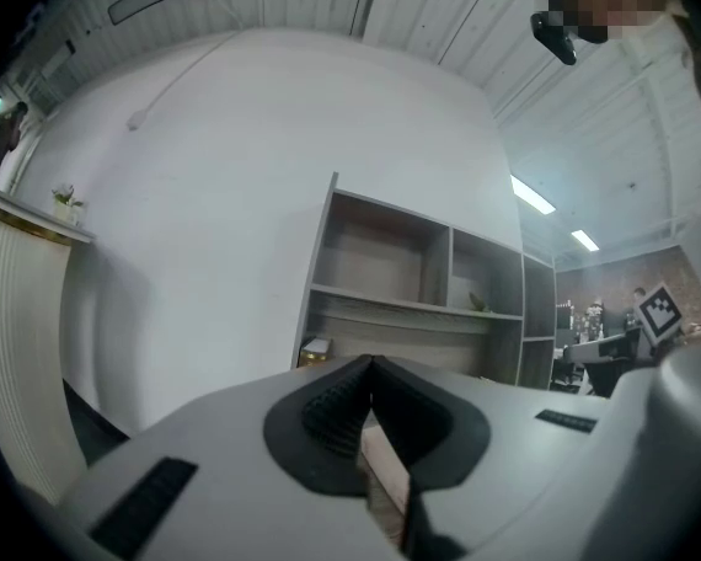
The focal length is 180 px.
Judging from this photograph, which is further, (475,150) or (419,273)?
(475,150)

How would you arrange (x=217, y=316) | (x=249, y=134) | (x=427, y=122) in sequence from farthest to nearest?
(x=427, y=122) → (x=249, y=134) → (x=217, y=316)

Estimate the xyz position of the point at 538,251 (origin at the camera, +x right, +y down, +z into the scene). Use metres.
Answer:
(4.262, -0.595, 3.015)

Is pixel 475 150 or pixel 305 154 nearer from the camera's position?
pixel 305 154

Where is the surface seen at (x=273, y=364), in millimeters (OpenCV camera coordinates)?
(-197, 215, 443)

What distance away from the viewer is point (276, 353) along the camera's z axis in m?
0.448

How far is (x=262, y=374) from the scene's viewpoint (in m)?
0.435

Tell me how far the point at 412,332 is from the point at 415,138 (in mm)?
748

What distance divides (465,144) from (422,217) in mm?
690

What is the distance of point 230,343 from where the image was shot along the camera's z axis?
1.417 ft

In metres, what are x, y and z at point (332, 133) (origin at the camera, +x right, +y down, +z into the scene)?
(-0.074, -0.524, 0.553)

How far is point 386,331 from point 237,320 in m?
0.389

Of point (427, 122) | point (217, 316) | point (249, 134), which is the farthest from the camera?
point (427, 122)

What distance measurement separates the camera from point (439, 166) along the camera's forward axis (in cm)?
61.2

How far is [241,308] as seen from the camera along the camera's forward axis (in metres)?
0.447

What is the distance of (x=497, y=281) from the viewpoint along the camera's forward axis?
54.0 centimetres

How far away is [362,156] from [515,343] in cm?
78.7

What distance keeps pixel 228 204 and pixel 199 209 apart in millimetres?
94

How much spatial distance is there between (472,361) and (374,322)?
378 millimetres

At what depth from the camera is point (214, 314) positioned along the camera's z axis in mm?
433

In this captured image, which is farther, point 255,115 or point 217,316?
point 255,115

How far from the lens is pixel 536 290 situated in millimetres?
545

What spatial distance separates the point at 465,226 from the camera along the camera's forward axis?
0.593 meters
